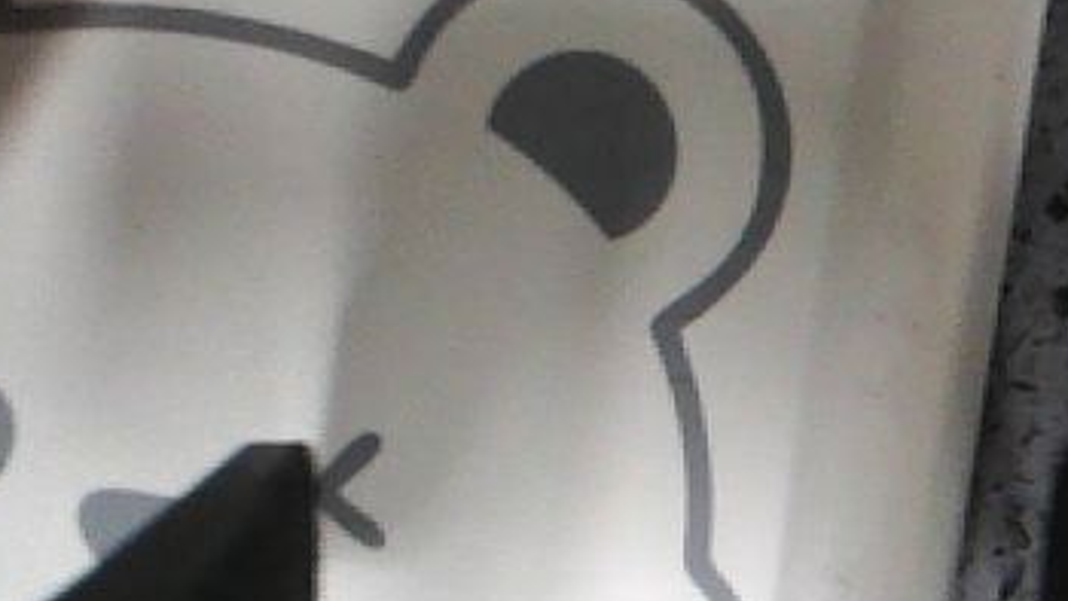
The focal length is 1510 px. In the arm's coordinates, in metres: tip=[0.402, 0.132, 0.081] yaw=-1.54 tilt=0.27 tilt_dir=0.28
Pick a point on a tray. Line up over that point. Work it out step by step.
Tray: at (471, 53)
Spot straight below the gripper: (699, 502)
Gap right in the picture ≈ -0.022 m
Gap up in the picture ≈ 0.040 m
Picture right, in the arm's axes = (cos(yaw), sin(yaw)) = (cos(-1.54), sin(-1.54)) = (0.031, -1.000)
Picture up, in the arm's axes = (-sin(yaw), cos(yaw)) = (1.000, 0.031)
Move = gap right × picture right + gap up × picture up = -0.022 × (0.031, -1.000) + 0.040 × (1.000, 0.031) = (0.039, 0.023) m
Target = tip + move = (0.402, 0.132) + (0.039, 0.023) = (0.441, 0.155) m
Length of the move = √(0.039² + 0.023²) = 0.045 m
Lined up before moving (within 0.02 m)? 0.045 ≥ 0.02, so no
